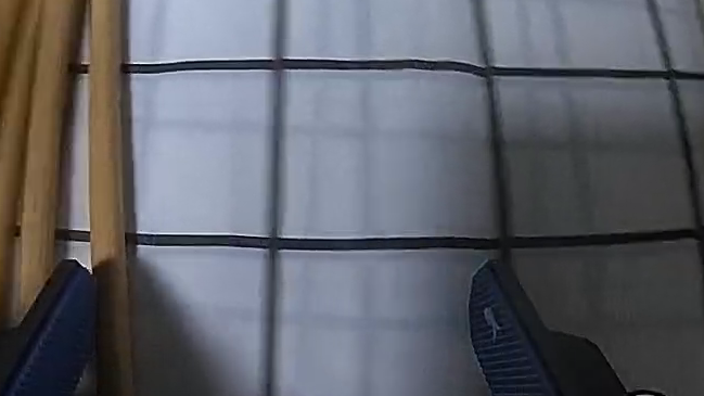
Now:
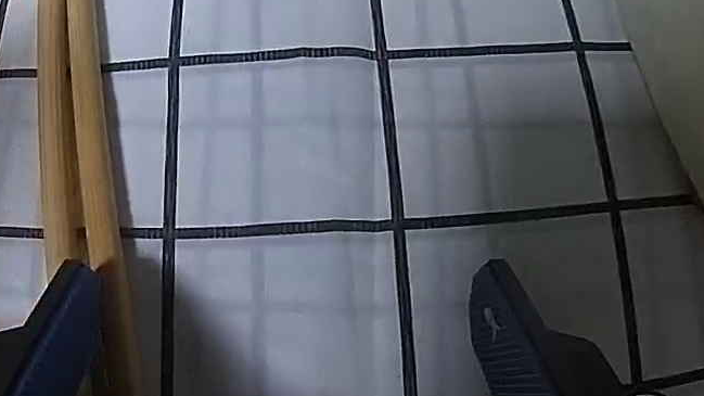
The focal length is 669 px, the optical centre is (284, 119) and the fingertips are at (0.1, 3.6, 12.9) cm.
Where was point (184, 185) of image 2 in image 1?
[289, 194]
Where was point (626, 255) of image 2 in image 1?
out of view
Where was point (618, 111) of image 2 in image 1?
out of view
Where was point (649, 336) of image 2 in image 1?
out of view
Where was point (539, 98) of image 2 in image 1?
[637, 122]
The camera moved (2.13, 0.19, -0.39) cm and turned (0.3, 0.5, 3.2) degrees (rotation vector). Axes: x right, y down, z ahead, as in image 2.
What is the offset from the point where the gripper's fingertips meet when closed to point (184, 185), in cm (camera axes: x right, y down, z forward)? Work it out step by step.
In image 1: (289, 194)
Lens distortion: small
With the camera's turn undone = (289, 194) rotated by (-0.3, -0.5, -3.2) degrees = (287, 197)
Shift in x = 287 - 184 = 103 px
Pixels from centre = 287 - 284 = 3 px
Depth = (focal length × move right - pixels from centre × move ahead) / shift = (669 × 2.13 - 3 × (-0.39)) / 103 = (1424.97 - (-1.17)) / 103 = 1426.14 / 103 = 13.8 cm
Right of the camera = (x - centre x) × depth / focal length = (184 - 284) × 13.8 / 669 = -2.1 cm
Down from the camera = (y - centre y) × depth / focal length = (185 - 119) × 13.8 / 669 = 1.4 cm
Offset = (right, down, depth) - fingertips = (-2.1, 1.4, 13.8) - (0.1, 3.6, 12.9) = (-2.2, -2.2, 0.9) cm
Between the fingers? no
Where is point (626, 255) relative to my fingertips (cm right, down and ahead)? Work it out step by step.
In image 1: out of view, so can't triangulate
Estimated depth ≈ 12.4 cm
Right of the camera ≈ 7.1 cm
Down from the camera ≈ 2.8 cm
Offset = (right, down, depth) - fingertips = (7.1, 2.8, 12.4) - (0.1, 3.6, 12.9) = (7.0, -0.8, -0.5) cm
Between the fingers? no
